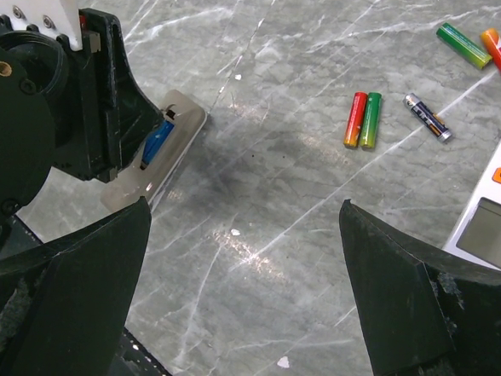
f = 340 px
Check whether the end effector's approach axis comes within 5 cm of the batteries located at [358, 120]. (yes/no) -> No.
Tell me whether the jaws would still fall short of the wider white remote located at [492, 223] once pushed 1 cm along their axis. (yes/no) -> Yes.
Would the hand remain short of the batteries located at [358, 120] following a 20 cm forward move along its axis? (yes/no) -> No.
